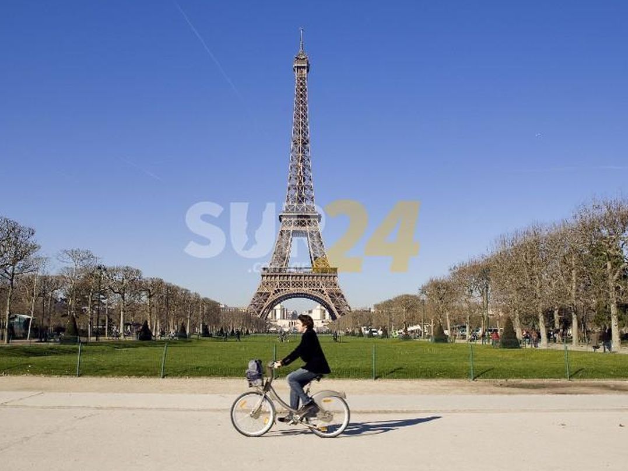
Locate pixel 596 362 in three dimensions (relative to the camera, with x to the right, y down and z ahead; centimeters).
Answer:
(1294, 582, 2913)

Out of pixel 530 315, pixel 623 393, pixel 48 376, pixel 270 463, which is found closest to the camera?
pixel 270 463

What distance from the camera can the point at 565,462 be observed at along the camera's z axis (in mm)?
8774

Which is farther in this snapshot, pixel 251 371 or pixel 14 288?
pixel 14 288

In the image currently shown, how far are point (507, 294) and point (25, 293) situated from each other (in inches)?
2186

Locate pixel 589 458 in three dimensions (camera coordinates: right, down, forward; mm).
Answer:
(3935, 3184, 9064)

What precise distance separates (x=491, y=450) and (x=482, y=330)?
196ft

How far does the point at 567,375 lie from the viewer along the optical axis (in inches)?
875

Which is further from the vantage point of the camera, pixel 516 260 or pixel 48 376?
pixel 516 260

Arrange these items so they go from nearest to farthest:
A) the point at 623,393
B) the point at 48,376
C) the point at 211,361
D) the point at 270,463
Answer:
1. the point at 270,463
2. the point at 623,393
3. the point at 48,376
4. the point at 211,361

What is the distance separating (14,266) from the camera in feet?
173

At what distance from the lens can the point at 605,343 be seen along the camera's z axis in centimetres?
4420

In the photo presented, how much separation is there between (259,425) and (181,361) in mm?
19690

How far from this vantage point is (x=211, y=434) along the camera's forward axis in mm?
10667

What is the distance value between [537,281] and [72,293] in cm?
4596

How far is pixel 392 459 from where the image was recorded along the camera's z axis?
887cm

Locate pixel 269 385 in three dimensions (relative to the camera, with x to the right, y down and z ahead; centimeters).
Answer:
(-75, 254, 1062)

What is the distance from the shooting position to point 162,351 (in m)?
41.0

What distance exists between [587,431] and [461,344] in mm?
51409

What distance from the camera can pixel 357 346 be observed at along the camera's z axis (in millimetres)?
55537

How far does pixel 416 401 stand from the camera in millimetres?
15412

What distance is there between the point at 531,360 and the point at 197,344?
34.3m
